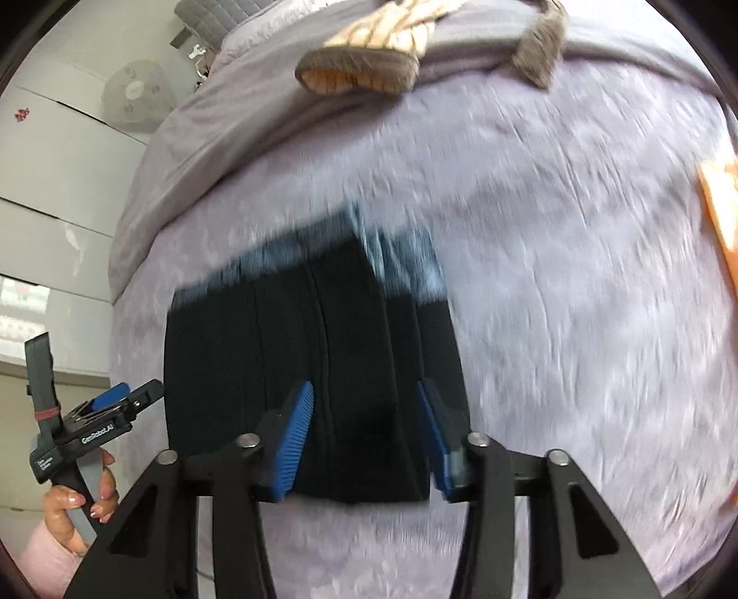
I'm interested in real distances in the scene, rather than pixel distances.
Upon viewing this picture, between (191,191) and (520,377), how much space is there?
469 millimetres

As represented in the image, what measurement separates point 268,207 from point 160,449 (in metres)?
0.402

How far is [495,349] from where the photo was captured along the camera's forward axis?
166 mm

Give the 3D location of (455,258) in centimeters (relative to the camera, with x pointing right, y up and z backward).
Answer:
(6.4, 3.8, -18.6)

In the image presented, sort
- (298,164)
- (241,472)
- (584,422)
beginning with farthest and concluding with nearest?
(298,164), (584,422), (241,472)

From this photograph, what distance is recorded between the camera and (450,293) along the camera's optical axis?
18.7 cm

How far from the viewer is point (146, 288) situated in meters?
0.392

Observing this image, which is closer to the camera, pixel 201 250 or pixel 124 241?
pixel 201 250

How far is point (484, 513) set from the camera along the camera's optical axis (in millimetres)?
48

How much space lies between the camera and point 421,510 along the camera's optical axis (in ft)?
0.521

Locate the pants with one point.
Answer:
(314, 346)

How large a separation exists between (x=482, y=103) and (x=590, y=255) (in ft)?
0.496

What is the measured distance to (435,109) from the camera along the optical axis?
7.79 inches

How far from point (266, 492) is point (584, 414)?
171 mm

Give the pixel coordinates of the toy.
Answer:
(369,69)

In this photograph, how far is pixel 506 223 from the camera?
0.169 metres

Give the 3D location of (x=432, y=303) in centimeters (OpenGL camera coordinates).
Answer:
(4.6, 0.7, -18.2)

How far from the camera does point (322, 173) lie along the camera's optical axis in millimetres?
239

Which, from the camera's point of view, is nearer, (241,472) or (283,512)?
(241,472)
